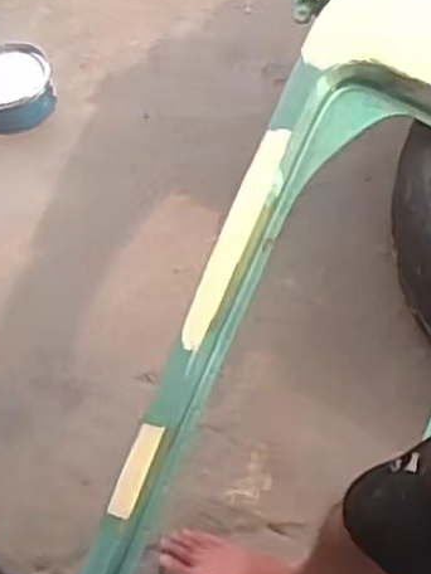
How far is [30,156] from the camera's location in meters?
1.513

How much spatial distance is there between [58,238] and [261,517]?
564mm

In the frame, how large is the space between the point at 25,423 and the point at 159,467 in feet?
1.098

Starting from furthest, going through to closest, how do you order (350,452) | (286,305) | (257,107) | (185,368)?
(257,107) → (286,305) → (350,452) → (185,368)

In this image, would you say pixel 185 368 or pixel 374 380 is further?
pixel 374 380

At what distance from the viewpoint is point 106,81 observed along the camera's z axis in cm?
154.5

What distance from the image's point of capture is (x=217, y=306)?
108.4cm

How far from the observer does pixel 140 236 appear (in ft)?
4.622

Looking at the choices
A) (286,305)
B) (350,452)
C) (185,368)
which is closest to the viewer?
(185,368)

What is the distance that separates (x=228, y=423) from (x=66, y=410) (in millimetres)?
239

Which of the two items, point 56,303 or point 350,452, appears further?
point 56,303

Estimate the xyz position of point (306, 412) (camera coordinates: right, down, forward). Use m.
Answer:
(0.134, 0.182, 1.270)

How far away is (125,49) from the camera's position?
1625 mm

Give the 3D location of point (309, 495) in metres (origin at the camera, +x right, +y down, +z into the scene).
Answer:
(0.130, 0.287, 1.205)

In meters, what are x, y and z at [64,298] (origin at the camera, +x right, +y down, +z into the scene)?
(-0.236, 0.018, 1.375)

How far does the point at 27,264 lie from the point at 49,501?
0.390 m

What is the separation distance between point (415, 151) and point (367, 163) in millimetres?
230

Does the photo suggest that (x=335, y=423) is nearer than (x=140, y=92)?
Yes

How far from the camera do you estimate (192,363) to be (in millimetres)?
1056

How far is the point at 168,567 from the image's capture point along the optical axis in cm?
109.1

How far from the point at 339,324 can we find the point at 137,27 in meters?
0.724

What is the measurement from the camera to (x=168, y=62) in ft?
5.230

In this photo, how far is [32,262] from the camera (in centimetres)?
142.2
